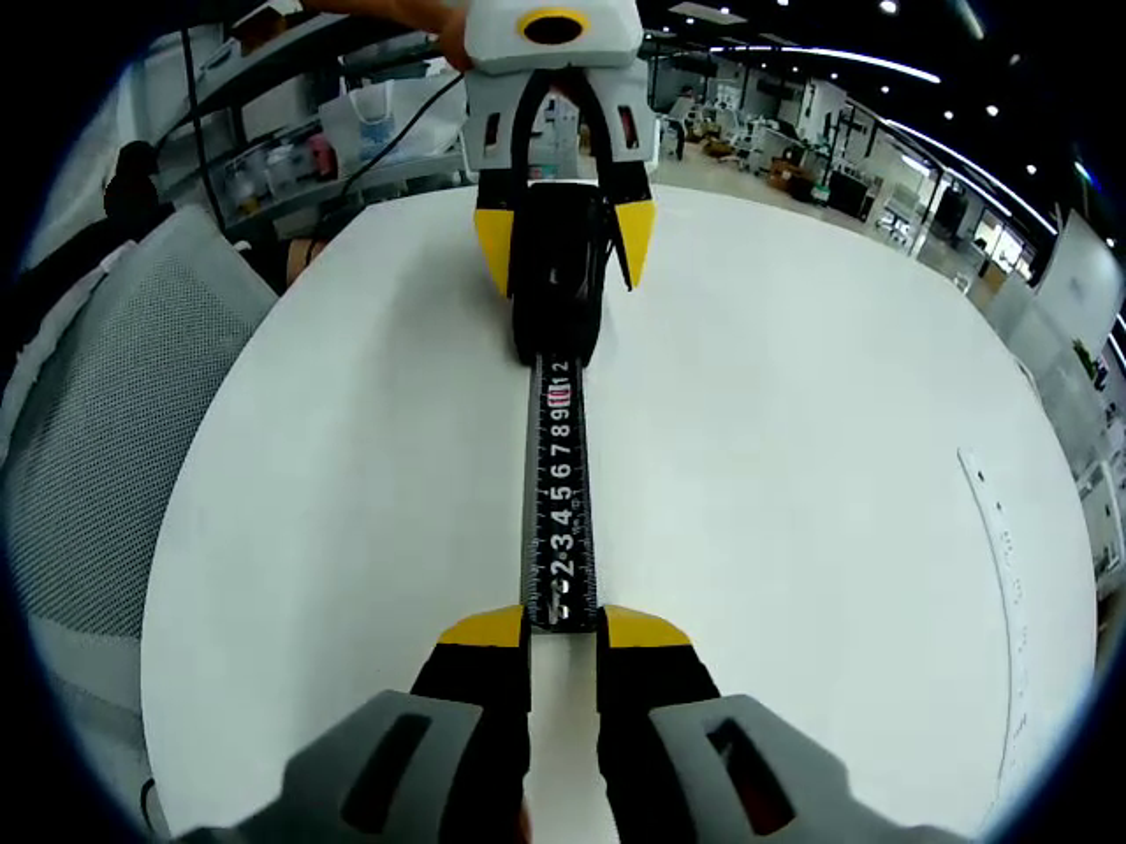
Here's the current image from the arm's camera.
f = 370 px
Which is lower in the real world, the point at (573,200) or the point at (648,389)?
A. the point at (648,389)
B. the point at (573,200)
A.
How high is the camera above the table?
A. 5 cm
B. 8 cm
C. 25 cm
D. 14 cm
D.
